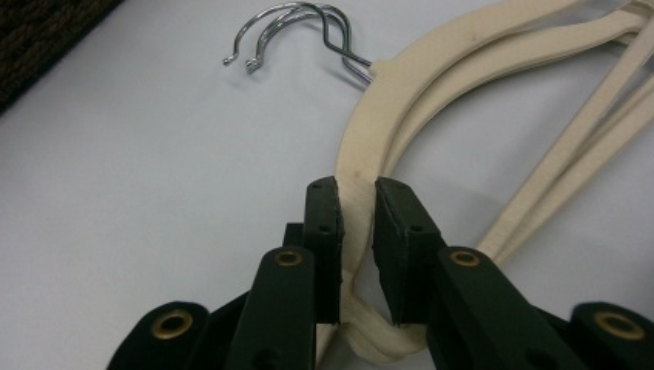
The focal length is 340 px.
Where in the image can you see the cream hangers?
[431,85]

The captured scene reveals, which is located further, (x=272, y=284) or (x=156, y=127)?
(x=156, y=127)

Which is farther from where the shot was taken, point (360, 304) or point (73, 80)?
point (73, 80)

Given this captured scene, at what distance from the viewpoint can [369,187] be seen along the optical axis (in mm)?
98

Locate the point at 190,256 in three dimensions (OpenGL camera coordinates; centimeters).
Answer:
(-5.6, -2.9, -13.7)

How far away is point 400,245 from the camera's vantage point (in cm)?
7.4

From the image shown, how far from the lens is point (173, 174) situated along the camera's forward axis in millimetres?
156

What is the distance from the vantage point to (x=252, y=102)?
0.16 metres

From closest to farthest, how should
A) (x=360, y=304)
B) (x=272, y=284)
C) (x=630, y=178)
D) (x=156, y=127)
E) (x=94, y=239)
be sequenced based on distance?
(x=272, y=284) < (x=360, y=304) < (x=630, y=178) < (x=94, y=239) < (x=156, y=127)

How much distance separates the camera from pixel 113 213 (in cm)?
15.5

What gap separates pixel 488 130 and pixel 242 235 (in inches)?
4.10

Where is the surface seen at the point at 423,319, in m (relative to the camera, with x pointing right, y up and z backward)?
(0.022, -0.031, -0.076)

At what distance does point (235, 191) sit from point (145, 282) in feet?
0.17

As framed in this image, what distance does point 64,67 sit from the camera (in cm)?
21.3

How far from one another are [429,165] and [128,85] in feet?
0.56

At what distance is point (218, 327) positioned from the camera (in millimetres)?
60

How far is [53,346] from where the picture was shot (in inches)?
5.30

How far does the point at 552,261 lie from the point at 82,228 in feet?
0.63
